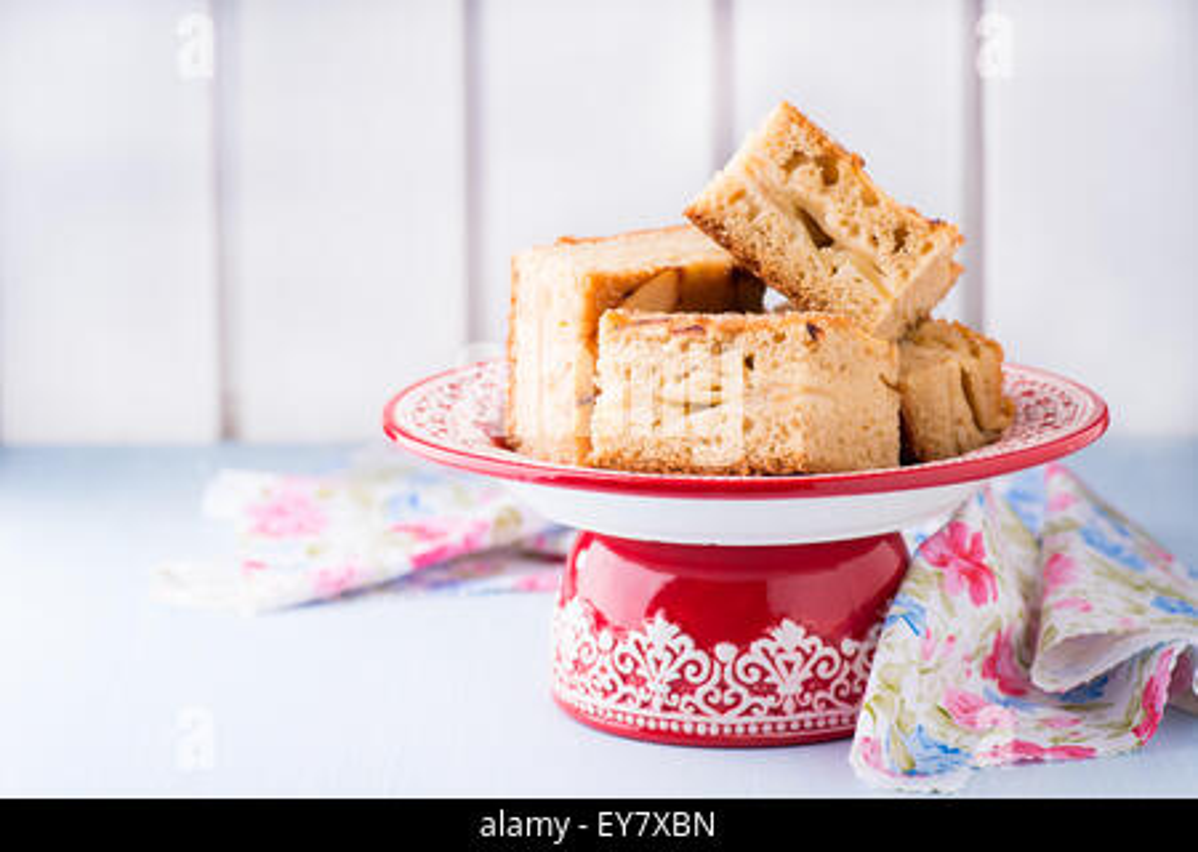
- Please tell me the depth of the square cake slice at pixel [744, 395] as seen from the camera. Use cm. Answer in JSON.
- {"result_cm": 67.0}
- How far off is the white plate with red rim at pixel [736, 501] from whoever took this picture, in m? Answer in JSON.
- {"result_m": 0.664}
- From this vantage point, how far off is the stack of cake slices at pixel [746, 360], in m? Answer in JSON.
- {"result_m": 0.671}
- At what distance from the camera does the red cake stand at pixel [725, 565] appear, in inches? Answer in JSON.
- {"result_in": 27.8}
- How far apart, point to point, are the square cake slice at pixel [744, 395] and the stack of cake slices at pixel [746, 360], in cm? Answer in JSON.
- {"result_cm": 0.9}
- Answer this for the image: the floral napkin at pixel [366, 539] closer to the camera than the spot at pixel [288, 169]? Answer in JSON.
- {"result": true}
